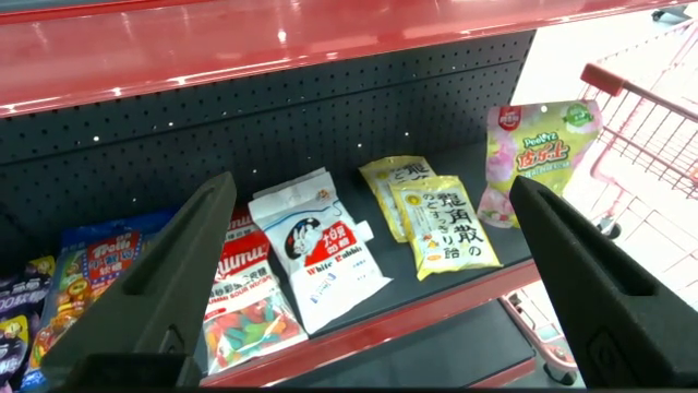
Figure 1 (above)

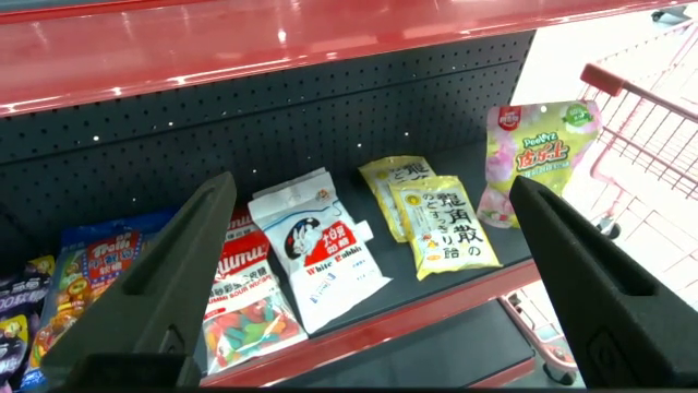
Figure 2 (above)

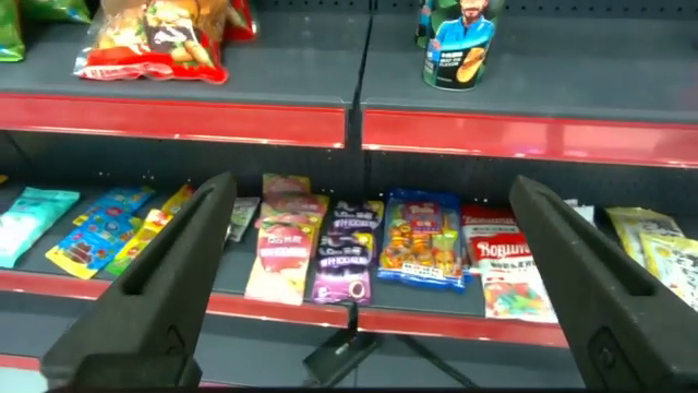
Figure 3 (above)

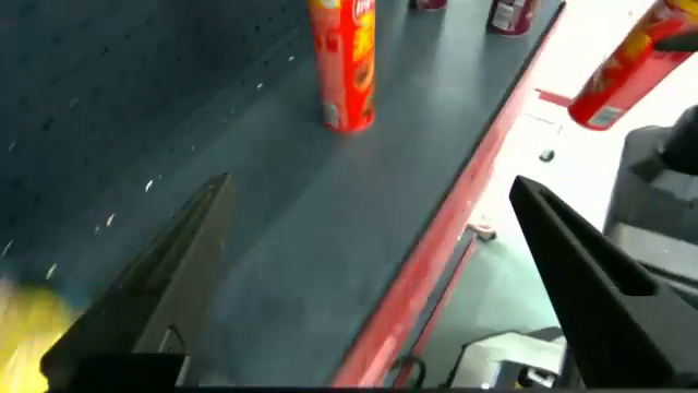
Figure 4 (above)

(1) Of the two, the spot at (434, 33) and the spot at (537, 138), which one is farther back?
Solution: the spot at (537, 138)
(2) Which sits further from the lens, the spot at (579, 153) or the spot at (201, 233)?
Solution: the spot at (579, 153)
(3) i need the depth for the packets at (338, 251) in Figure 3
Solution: 71.4 centimeters
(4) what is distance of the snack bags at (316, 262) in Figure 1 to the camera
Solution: 50.8 centimeters
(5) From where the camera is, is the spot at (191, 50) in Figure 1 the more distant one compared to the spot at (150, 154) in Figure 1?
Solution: no
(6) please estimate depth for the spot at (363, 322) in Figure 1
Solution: 49.0 centimeters
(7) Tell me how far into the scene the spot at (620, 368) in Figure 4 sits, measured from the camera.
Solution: 7.7 centimeters
